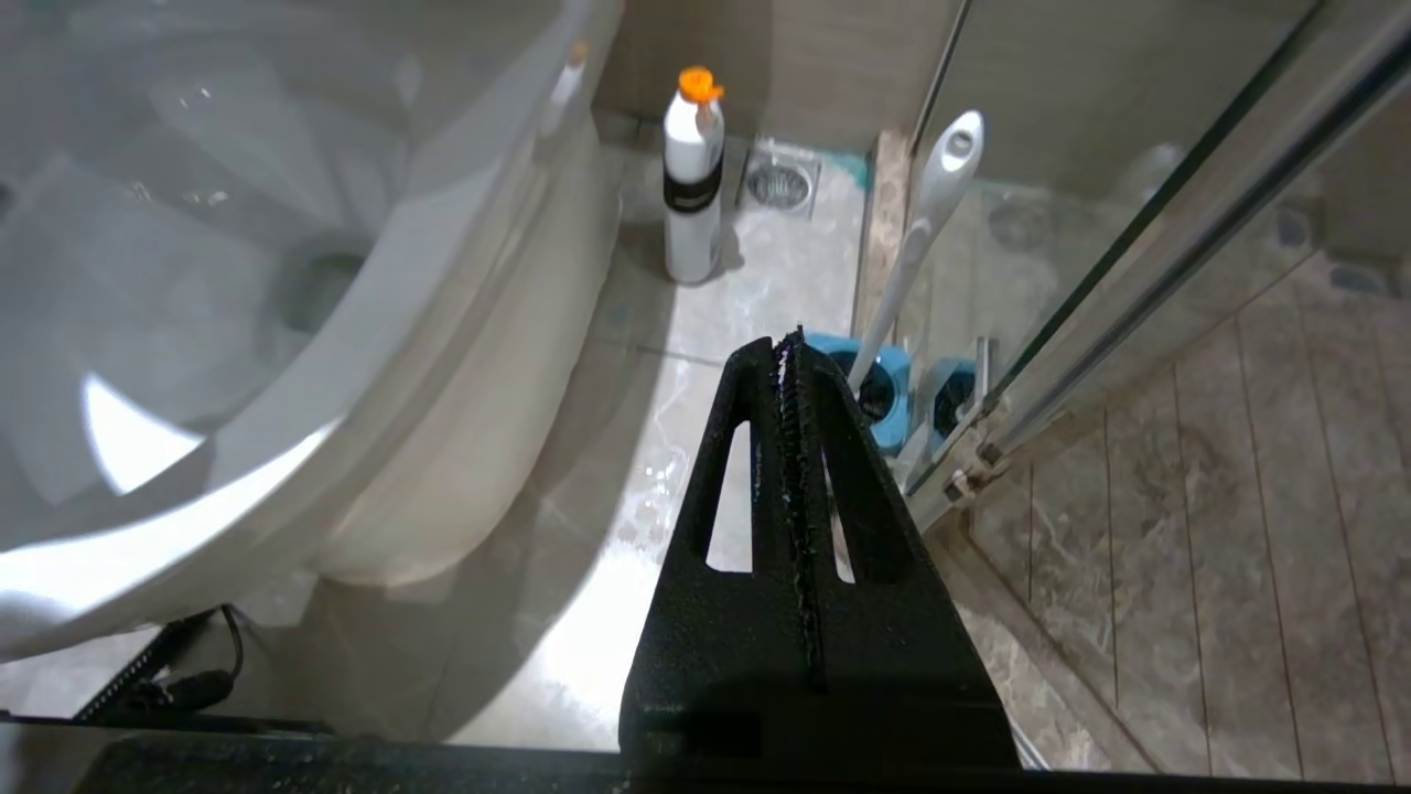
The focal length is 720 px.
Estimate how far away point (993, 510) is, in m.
0.731
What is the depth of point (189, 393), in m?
0.519
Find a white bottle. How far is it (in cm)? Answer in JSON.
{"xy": [692, 125], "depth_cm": 66.1}
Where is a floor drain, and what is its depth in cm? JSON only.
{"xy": [781, 189], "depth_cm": 94.5}
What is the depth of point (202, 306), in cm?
55.0
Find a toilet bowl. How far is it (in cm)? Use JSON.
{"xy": [311, 207], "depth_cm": 58.1}
